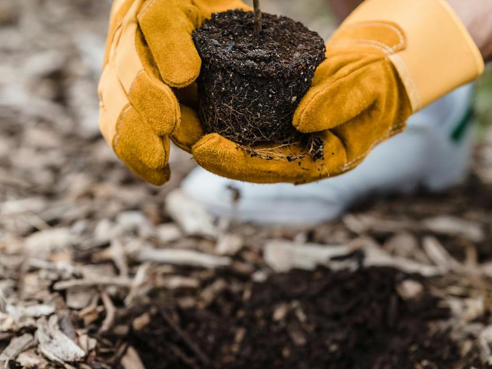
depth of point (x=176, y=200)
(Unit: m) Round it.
The depth is 1.3 meters.
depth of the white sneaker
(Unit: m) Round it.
The depth is 1.3 meters.
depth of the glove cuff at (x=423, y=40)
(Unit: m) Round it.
The depth is 1.0 meters.
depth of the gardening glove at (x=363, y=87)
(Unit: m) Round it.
The depth is 0.9 meters.
